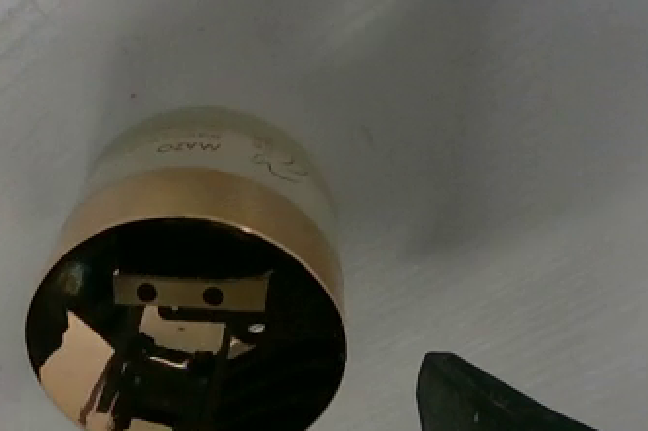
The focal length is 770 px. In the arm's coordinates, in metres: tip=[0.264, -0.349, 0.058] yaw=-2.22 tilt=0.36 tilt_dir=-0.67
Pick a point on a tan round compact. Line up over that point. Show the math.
Tan round compact: at (186, 314)
Spot straight below the gripper: (204, 364)
Error right in the image ≈ -0.002 m
Error up in the image ≈ 0.019 m
Image right, in the arm's axes = (cos(yaw), sin(yaw)) = (cos(-2.22), sin(-2.22)) = (-0.605, -0.797)
Image up, in the arm's axes = (-sin(yaw), cos(yaw)) = (0.797, -0.605)
Move = error right × image right + error up × image up = -0.002 × (-0.605, -0.797) + 0.019 × (0.797, -0.605) = (0.016, -0.010) m
New position = tip + move = (0.264, -0.349) + (0.016, -0.010) = (0.280, -0.359) m
Distance to move = √(0.016² + (-0.010)²) = 0.019 m
Already lined up (within 0.02 m)? 0.019 < 0.02, so yes
